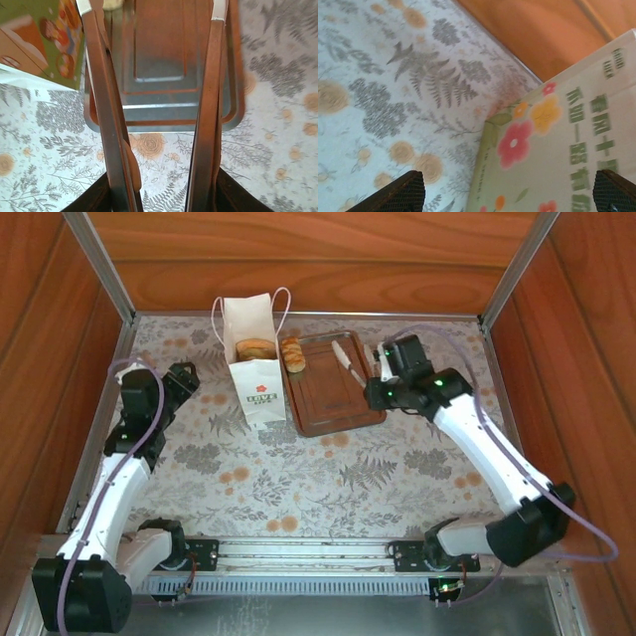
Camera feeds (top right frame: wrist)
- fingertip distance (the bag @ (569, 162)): 0.13 meters.
